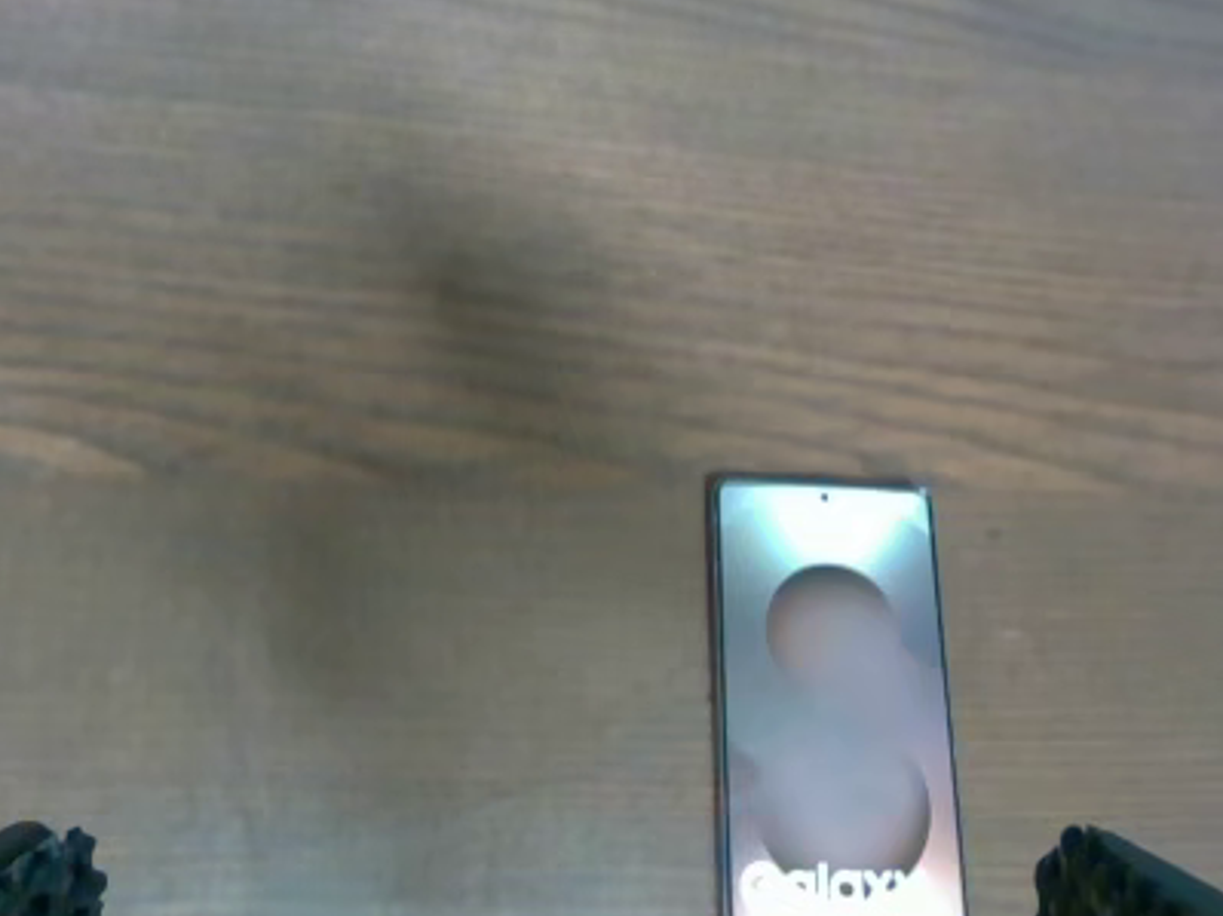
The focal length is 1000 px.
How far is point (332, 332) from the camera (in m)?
0.337
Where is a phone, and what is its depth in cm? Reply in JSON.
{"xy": [835, 718], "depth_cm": 31.7}
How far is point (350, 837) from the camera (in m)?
0.293
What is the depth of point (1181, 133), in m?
0.422
